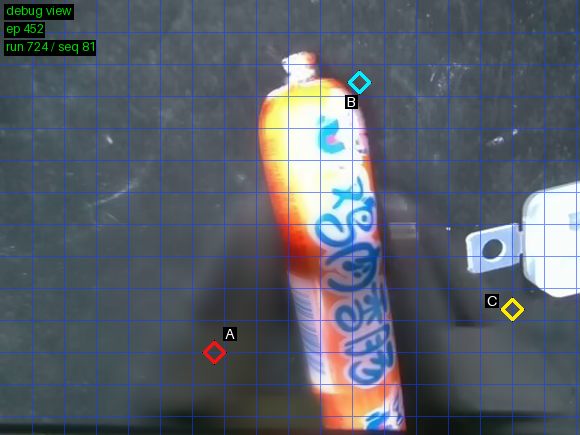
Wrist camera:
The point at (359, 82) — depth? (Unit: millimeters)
116 millimetres from the camera.
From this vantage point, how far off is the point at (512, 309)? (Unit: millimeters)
145 millimetres.
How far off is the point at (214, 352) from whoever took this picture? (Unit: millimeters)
The point at (214, 352) sits about 138 millimetres away.
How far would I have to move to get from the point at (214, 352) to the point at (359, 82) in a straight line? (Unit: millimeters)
About 102 millimetres apart.
